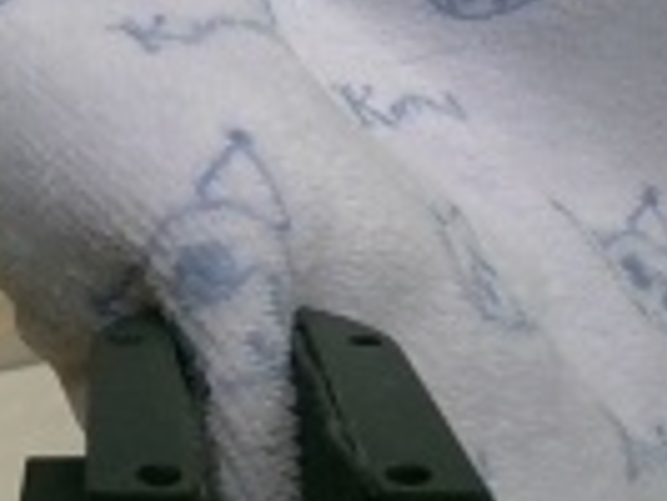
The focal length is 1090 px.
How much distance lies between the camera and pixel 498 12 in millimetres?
184

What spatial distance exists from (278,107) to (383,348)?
0.03m

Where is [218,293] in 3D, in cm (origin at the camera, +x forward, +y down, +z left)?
(9.8, 0.4, 1.1)

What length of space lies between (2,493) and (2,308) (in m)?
0.07

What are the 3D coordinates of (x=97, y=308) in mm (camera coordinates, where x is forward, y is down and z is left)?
(109, 6, 24)

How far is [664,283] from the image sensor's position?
18.4 cm

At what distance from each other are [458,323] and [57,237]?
0.150 ft

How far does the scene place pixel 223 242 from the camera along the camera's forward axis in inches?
3.88

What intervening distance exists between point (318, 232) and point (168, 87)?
0.02m

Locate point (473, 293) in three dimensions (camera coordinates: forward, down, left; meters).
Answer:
(0.130, 0.005, -0.015)

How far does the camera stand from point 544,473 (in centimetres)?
13.0

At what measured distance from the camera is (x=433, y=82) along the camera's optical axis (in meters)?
0.18

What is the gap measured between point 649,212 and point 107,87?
0.11 meters

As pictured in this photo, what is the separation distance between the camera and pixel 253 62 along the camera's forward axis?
119mm

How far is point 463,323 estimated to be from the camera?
0.409 feet

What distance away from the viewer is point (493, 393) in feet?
0.41

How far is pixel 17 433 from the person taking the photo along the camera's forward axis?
0.36 metres
